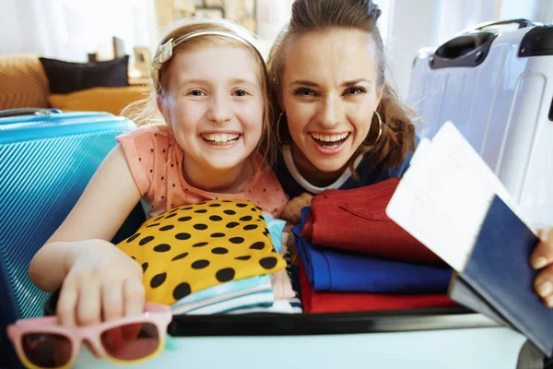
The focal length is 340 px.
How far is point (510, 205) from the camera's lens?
391mm

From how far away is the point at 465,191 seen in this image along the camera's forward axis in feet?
1.10

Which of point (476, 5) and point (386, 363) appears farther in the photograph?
point (476, 5)

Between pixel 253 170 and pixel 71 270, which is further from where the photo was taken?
pixel 253 170

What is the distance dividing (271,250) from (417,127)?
0.72 meters

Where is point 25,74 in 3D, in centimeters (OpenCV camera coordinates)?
(-144, -63, 196)

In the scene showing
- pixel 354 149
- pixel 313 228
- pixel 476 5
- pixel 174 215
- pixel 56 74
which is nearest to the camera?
pixel 313 228

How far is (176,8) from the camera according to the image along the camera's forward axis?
2.24 m

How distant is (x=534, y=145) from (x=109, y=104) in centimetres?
193

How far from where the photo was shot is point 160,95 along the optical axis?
69cm

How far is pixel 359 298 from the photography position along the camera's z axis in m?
0.39

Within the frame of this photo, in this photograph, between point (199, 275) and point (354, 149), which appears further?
point (354, 149)

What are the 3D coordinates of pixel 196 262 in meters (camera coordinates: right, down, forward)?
(-0.09, 0.09, 0.38)

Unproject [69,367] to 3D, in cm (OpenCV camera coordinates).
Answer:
(-19, 17, 32)

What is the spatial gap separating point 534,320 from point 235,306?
297mm

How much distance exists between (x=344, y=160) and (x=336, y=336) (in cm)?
43

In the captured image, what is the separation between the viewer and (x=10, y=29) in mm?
2340

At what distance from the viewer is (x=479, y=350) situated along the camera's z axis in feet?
1.11

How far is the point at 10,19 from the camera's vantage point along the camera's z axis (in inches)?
91.8

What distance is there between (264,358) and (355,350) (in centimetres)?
9

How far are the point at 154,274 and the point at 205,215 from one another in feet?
0.56

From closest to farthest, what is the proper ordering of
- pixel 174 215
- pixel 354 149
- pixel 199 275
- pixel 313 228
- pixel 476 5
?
pixel 199 275 → pixel 313 228 → pixel 174 215 → pixel 354 149 → pixel 476 5

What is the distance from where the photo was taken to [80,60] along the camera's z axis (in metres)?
2.48
